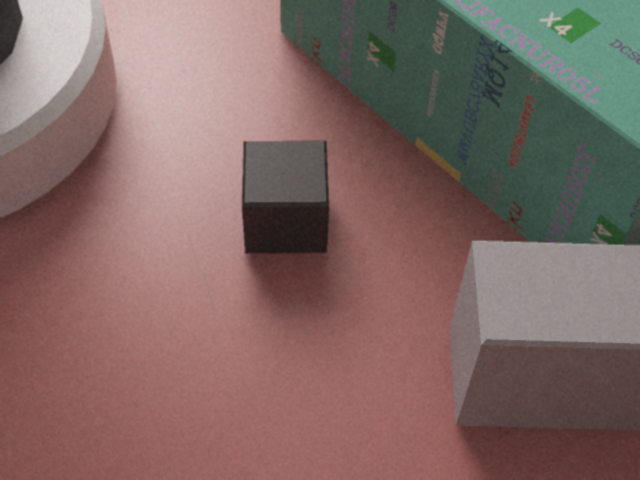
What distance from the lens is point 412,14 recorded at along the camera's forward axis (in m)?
0.310

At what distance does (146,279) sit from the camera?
31.5 centimetres

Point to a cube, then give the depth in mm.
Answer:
(285,197), 301 mm

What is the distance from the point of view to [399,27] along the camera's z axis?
12.56 inches

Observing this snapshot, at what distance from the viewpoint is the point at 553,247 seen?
26.3 centimetres

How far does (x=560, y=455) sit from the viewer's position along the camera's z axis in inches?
11.09

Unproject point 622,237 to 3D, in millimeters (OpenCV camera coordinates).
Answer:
(90, -1, 287)

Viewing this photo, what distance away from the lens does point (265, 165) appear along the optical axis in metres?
0.308

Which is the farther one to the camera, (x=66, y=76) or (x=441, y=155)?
(x=441, y=155)

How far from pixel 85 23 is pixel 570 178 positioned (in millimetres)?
173

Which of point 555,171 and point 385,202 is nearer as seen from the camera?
point 555,171

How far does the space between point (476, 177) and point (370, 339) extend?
0.232 ft

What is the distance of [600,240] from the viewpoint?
296mm

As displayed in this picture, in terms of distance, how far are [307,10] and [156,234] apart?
4.09 inches

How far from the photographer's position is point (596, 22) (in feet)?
0.953

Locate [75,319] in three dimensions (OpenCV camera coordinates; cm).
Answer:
(-7.8, 2.5, 30.5)

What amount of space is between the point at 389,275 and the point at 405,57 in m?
0.074

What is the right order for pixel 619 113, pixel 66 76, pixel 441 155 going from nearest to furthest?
1. pixel 619 113
2. pixel 66 76
3. pixel 441 155
